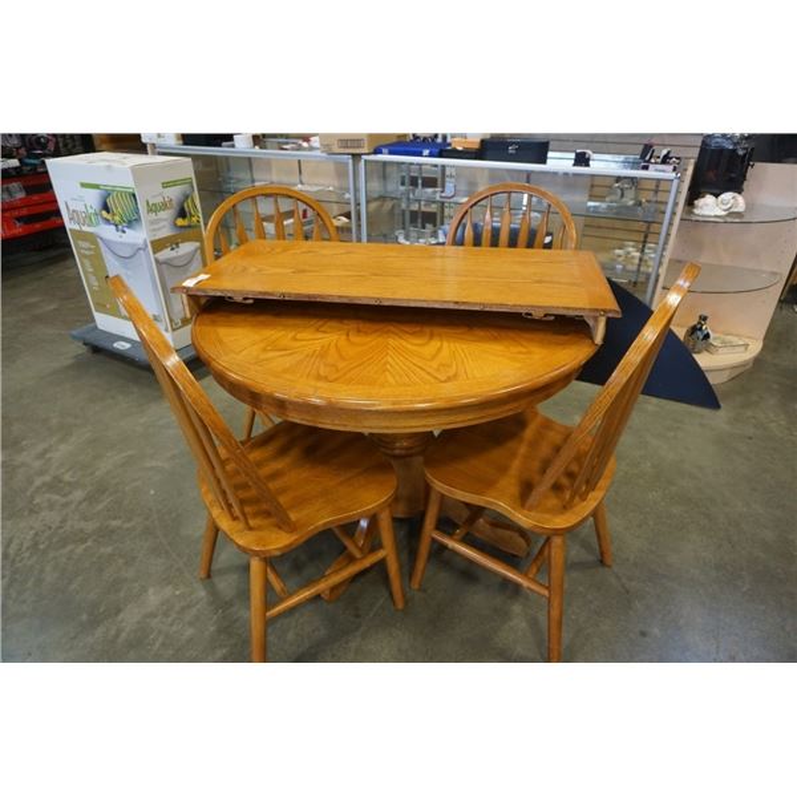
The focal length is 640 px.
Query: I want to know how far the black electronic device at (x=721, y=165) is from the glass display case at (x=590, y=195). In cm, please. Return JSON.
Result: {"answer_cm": 62.5}
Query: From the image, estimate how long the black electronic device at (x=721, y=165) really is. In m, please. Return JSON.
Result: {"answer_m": 0.431}
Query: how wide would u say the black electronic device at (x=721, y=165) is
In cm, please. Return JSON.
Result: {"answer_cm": 27.3}
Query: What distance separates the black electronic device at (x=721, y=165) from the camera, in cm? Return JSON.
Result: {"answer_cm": 312.3}
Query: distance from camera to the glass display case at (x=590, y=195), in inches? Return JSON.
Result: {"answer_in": 131.7}
